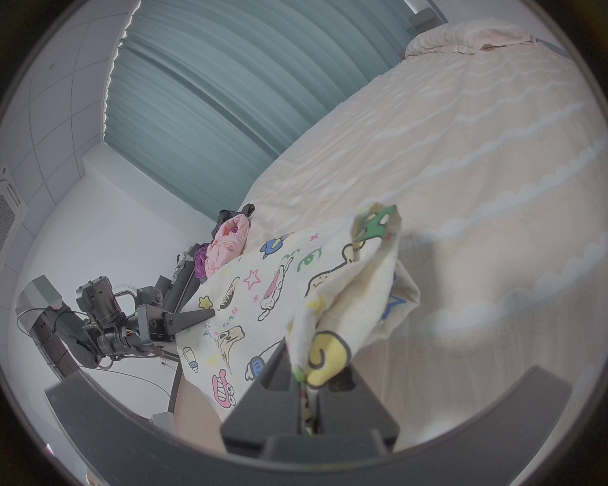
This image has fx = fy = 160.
| the spot at pixel (309, 131) depth | 96.2 cm. |
| the spot at pixel (428, 135) observed depth | 17.6 cm. |
| the spot at pixel (370, 359) to the spot at pixel (428, 135) dist | 28.8 cm. |
